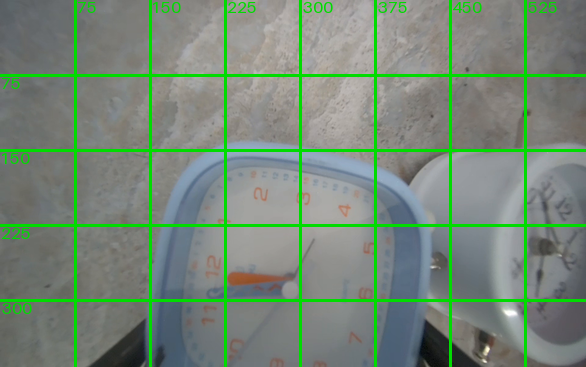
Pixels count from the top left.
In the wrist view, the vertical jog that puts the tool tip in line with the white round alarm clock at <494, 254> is 36 mm up.
